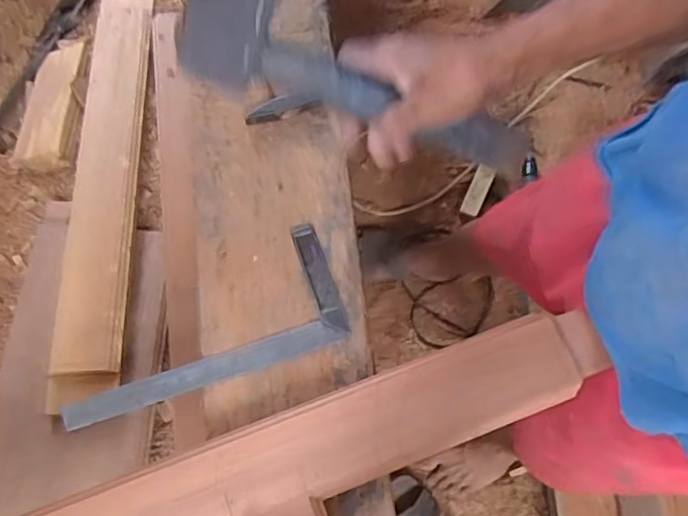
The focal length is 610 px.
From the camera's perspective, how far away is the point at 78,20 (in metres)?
1.057

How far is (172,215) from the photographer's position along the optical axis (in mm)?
914

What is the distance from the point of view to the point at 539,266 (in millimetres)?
715

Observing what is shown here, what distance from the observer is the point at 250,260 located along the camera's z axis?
0.658 metres

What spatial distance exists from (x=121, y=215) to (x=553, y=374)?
0.606m

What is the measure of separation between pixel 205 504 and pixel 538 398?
32.6 centimetres

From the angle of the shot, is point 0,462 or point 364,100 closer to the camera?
point 364,100

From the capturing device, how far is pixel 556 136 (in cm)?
144.6

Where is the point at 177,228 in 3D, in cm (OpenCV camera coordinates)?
(-25.2, -4.2, 90.8)

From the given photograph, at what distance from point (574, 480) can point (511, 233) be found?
0.333m

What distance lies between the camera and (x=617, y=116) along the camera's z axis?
144.0cm

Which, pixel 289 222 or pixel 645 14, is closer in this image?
pixel 645 14

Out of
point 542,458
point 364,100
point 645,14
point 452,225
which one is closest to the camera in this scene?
point 645,14

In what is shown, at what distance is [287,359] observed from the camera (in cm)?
62.2

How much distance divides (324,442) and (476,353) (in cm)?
16.9

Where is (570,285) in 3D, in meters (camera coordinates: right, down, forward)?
(0.247, 0.032, 0.676)

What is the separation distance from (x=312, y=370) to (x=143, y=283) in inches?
13.96

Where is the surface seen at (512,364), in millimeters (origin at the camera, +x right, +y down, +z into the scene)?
(161, 104, 585)

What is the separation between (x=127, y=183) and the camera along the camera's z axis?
0.866 metres

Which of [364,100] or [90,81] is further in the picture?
[90,81]

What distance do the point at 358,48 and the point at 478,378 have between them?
0.320m

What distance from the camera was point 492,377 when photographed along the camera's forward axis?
58.0 cm

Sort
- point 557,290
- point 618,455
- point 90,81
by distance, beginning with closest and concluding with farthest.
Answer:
point 618,455, point 557,290, point 90,81
